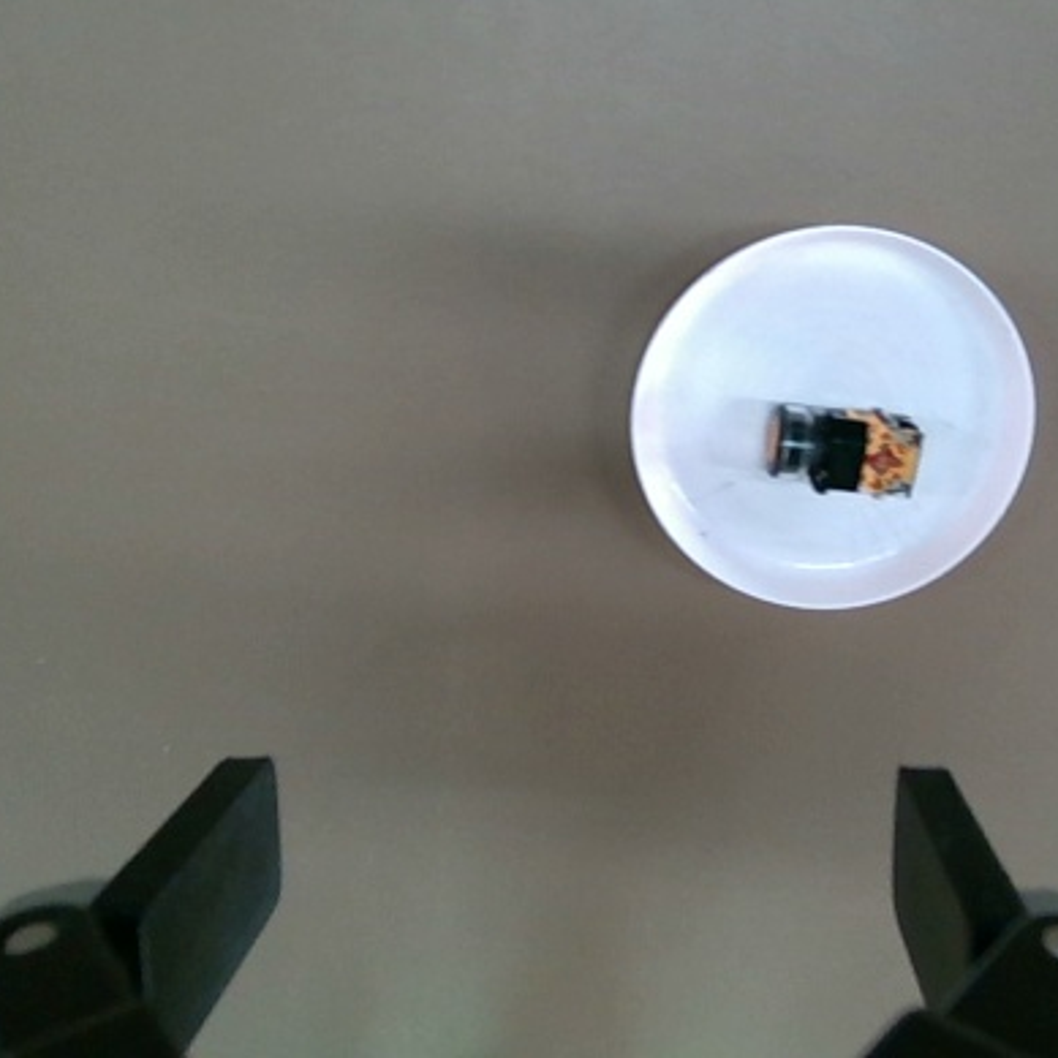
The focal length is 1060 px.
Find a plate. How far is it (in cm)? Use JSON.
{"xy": [841, 316], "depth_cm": 48.4}
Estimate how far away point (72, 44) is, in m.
0.46
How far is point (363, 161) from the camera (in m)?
0.47
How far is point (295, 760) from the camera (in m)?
0.56
